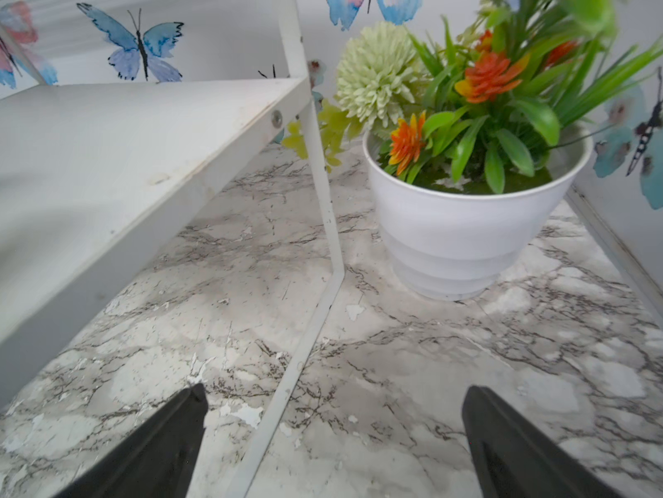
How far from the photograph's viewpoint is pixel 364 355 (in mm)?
215

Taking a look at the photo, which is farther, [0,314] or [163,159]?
[163,159]

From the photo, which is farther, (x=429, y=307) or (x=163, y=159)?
(x=429, y=307)

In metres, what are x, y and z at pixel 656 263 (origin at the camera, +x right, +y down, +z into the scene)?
(0.308, 0.013, 0.268)

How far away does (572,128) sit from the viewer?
0.149 m

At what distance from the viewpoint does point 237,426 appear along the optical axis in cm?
19.5

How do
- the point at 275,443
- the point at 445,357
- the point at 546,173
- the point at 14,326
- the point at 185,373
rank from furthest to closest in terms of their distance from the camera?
1. the point at 185,373
2. the point at 445,357
3. the point at 275,443
4. the point at 546,173
5. the point at 14,326

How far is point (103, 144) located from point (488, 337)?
0.265 meters

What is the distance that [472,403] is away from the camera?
95 mm

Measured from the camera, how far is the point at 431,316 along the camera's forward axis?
227 mm

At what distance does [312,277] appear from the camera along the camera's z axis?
272 millimetres

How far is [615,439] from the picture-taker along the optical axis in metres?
0.163

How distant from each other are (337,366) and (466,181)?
5.86 inches

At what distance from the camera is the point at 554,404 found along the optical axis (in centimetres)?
17.8

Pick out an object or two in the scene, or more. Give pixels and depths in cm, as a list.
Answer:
- potted plant [465,216]: 15.0 cm

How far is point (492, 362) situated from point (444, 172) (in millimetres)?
131

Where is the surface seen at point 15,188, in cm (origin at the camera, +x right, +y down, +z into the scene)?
(-13.5, -2.4, 11.6)

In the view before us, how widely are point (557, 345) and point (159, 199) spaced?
0.840 feet
